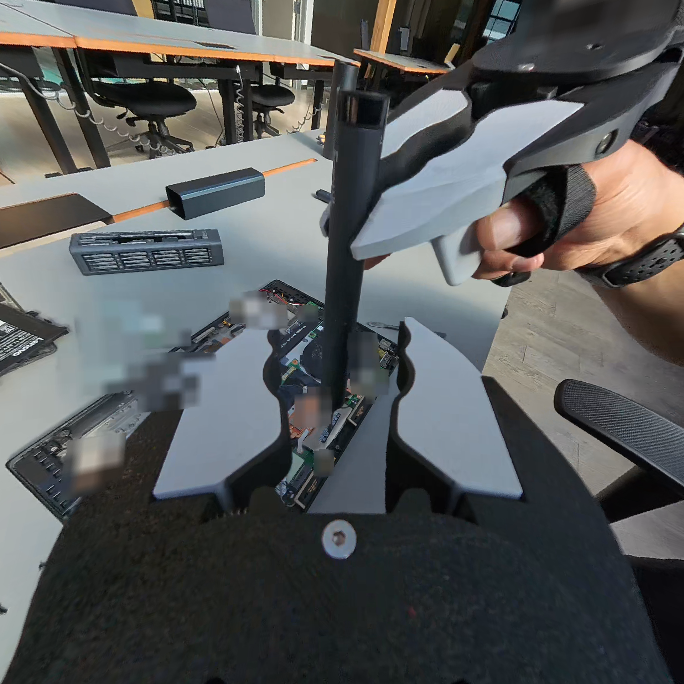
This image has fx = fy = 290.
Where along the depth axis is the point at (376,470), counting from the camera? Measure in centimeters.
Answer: I'd estimate 28.1 centimeters.
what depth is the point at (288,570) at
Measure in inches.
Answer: It's about 1.8 inches away.
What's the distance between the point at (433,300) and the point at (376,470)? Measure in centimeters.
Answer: About 30.2 centimeters.
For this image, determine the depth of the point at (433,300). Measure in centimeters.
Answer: I'd say 47.9 centimeters.
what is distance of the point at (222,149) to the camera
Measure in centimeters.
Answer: Estimated at 70.9 centimeters.
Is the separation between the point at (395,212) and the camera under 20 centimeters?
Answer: yep
